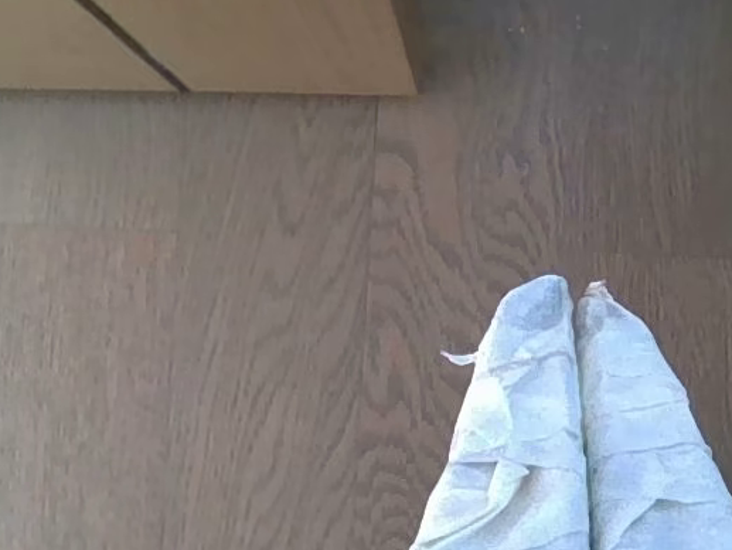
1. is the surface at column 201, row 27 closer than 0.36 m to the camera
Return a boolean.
False
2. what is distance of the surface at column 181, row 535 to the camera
65.3 cm.
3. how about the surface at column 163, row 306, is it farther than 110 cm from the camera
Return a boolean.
False
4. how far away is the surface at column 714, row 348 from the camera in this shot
61.6 cm.
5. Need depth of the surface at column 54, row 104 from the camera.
68.7 cm.
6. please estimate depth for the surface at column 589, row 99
64.4 cm.
